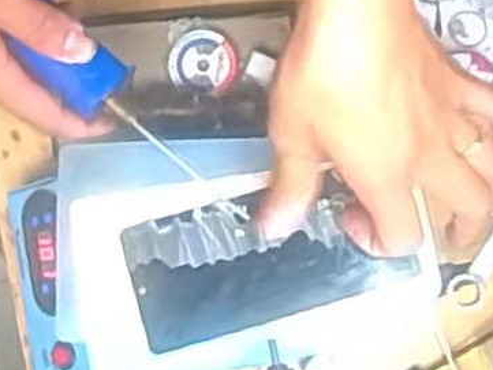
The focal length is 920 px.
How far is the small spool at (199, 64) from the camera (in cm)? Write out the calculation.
Edges: (166, 60), (240, 60)
True span: about 5.2 cm
Apparent span = 240 - 166 = 74 px
Distance from the camera = focal length * true span / apparent span = 920 * 5.2 / 74 = 64.6 cm
